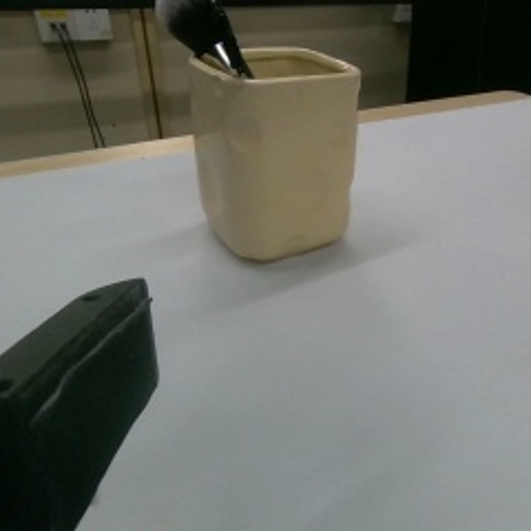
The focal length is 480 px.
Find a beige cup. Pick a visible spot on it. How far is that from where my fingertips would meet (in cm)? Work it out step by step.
Where the fingertips would meet: pixel (369, 297), depth ≈ 11.4 cm
Beige cup: pixel (277, 118), depth ≈ 24.3 cm
Ahead = object depth - fingertip depth = 24.3 - 11.4 = 12.9 cm
Right of the fingertips ≈ -3.5 cm
Down from the fingertips ≈ -8.2 cm
Straight-line distance = √(ahead² + right² + down²) = √(12.9² + (-3.5)² + (-8.2)²) = 15.7 cm
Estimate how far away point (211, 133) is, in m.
0.262
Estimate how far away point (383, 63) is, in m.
1.863
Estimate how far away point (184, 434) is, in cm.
19.4
